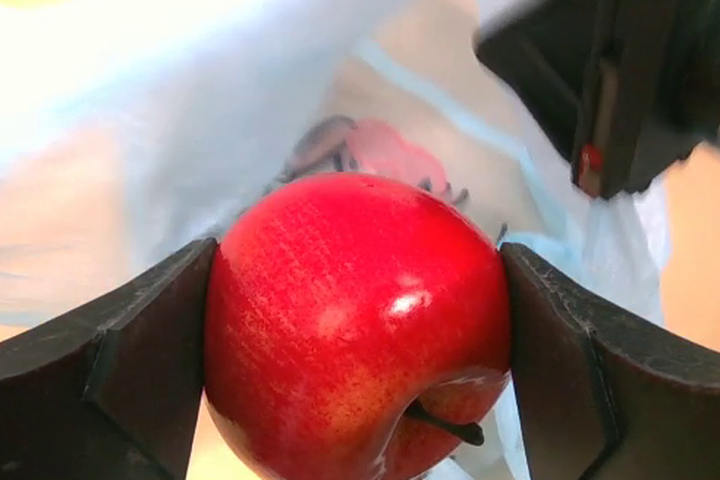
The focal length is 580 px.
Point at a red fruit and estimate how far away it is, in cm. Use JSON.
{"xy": [358, 308], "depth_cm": 10.8}
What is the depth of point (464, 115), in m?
0.367
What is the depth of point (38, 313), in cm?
28.5
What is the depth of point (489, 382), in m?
0.126
